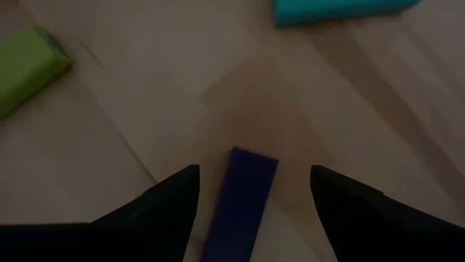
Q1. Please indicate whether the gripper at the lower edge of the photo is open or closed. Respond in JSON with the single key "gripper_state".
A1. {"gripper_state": "open"}

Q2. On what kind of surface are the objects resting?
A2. The objects are resting on a light brown wooden surface.

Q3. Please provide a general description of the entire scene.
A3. The photo is a dimly lit view of a light brown wooden surface with a few coloured blocks on it. A dark purple or navy block appears between two black gripper fingers at the bottom, while a green block and a teal block are partly visible at the left and top edges.

Q4. Give the sideways, vertical and forward/back distances from the fingertips to the purple block @ x=243, y=196. Roughly is fine. Reply in plain English.
A4. To get to the purple block @ x=243, y=196: 6 millimetres left, 19 millimetres down and 8 millimetres forward.

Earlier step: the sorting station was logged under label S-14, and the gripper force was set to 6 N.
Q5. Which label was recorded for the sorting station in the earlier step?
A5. The sorting station was recorded under label S-14.

